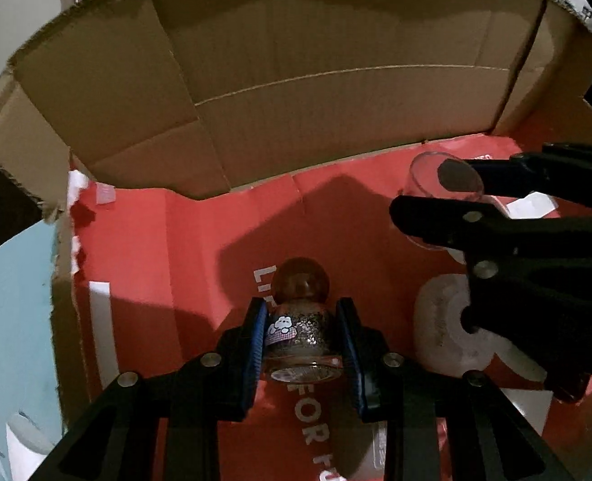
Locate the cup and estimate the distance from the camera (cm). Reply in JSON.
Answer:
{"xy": [443, 177], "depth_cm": 11.0}

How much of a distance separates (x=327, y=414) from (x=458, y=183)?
12.4 cm

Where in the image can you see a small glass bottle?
[300,331]

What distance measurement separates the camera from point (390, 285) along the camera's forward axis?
14.1 cm

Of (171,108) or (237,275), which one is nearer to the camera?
(171,108)

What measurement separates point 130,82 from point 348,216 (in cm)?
13.2

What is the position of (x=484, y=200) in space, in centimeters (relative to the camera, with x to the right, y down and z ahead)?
(11.2, -2.3, 13.7)

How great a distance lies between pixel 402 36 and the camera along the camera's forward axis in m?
0.100

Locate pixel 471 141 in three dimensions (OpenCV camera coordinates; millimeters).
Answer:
(138, -78, 179)

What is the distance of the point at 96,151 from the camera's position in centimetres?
10.6

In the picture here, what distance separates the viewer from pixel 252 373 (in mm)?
80

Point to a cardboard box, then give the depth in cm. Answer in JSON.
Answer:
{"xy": [303, 96], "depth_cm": 12.3}

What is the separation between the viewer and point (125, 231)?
12.3 centimetres

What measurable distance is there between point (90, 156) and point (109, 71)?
48 mm

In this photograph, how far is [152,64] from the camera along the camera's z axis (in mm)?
84

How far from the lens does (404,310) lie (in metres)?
0.135

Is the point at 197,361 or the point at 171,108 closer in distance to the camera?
the point at 197,361

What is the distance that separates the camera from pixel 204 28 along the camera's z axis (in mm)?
79

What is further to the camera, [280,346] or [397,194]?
[397,194]

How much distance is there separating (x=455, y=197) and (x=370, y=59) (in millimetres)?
77
